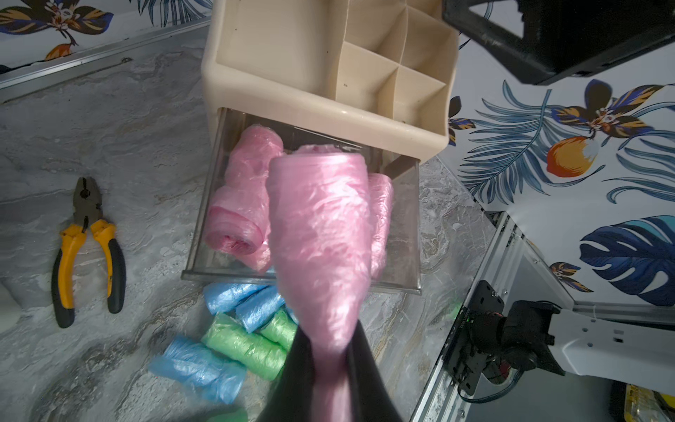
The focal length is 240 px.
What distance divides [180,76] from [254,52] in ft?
0.985

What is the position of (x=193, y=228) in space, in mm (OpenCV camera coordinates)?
(-202, 39, 342)

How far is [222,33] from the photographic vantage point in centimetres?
15.4

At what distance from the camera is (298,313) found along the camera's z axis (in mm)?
79

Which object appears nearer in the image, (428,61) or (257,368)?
(428,61)

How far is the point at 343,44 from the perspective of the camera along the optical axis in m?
0.184

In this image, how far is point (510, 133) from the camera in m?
0.514

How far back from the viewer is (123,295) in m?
0.284

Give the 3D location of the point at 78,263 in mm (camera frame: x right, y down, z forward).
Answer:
(-308, 73, 285)

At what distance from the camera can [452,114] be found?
1.895 feet

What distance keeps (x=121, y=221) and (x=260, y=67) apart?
284mm

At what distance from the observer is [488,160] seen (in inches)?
22.86

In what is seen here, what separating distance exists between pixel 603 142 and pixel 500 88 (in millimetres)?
192

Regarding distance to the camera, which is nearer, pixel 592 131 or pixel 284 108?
pixel 284 108

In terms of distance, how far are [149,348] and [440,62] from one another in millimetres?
446

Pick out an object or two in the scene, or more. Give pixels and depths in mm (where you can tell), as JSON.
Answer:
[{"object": "pink roll", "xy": [321, 226], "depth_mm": 79}, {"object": "open clear drawer", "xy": [402, 256]}]

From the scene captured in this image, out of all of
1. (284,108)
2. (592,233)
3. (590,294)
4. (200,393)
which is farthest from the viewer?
(590,294)

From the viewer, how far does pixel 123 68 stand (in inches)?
14.63
